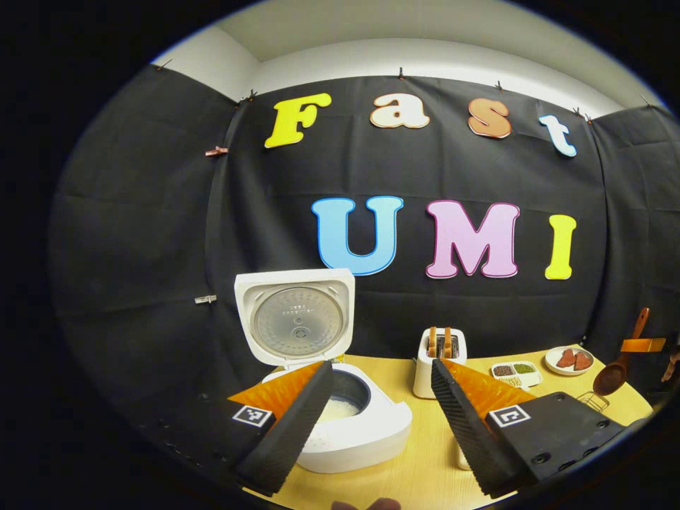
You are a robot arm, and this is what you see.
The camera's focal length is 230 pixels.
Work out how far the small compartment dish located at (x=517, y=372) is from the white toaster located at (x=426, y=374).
32.6 centimeters
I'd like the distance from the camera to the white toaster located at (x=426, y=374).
45.4 centimeters
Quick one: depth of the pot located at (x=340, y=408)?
42.0 centimeters
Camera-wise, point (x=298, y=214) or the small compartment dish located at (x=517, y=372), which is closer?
The small compartment dish located at (x=517, y=372)
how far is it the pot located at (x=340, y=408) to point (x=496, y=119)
123.9 centimeters
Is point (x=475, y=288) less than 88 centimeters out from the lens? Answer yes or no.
Yes
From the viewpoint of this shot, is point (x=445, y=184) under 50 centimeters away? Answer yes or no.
No
